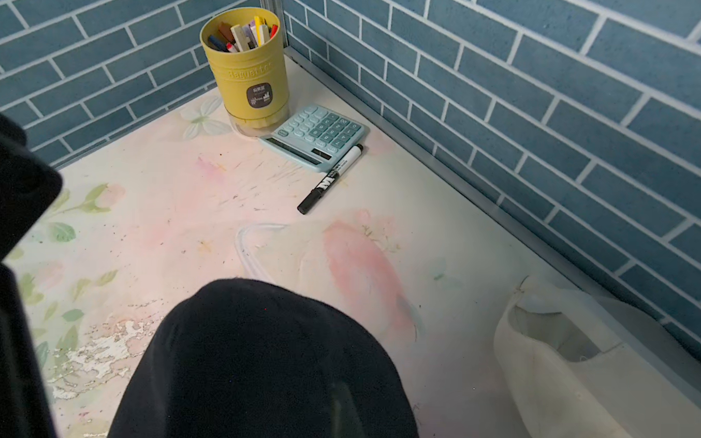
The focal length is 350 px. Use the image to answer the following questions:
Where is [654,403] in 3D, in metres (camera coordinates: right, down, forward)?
(0.220, 0.124, 0.285)

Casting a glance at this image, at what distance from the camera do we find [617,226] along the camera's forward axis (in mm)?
422

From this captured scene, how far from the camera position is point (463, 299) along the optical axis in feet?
1.512

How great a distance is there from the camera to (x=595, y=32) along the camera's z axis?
0.329 m

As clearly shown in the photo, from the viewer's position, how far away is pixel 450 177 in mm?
570

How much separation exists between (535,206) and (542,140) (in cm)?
9.8

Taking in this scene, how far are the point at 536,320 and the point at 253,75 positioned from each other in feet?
1.453

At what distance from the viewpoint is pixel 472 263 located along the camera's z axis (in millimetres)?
485

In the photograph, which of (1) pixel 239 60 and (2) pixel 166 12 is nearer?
(1) pixel 239 60

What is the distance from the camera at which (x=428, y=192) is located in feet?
1.763

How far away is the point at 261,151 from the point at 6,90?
408 millimetres

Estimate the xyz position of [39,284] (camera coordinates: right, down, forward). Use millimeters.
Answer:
(-432, 84, 447)

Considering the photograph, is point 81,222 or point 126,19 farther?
point 126,19

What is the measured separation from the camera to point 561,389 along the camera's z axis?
335 mm

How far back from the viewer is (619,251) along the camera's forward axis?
43.8cm

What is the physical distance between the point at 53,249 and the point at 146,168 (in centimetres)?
17.5

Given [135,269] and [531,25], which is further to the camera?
[135,269]

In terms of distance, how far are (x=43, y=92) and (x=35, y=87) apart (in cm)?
1.3

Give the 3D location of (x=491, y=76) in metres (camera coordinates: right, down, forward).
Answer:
(0.167, -0.161, 0.431)

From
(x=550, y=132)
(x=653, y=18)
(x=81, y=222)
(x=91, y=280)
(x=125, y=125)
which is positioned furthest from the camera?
(x=125, y=125)

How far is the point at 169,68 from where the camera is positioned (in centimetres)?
64.4

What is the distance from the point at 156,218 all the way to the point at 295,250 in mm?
226

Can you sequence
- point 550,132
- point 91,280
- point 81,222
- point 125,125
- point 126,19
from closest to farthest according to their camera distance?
1. point 550,132
2. point 91,280
3. point 81,222
4. point 126,19
5. point 125,125
